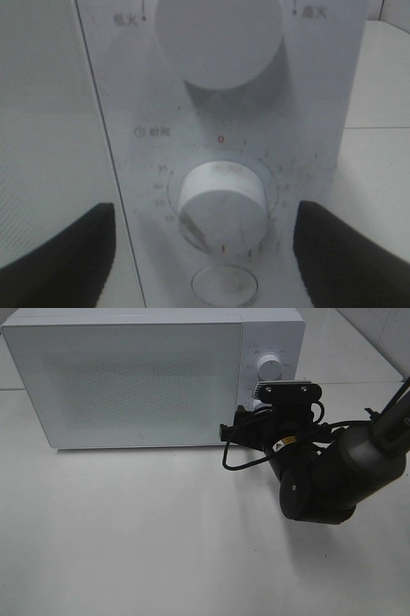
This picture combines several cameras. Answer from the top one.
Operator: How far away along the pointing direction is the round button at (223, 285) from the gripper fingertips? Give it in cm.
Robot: 3cm from the fingertips.
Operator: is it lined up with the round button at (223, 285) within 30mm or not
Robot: No.
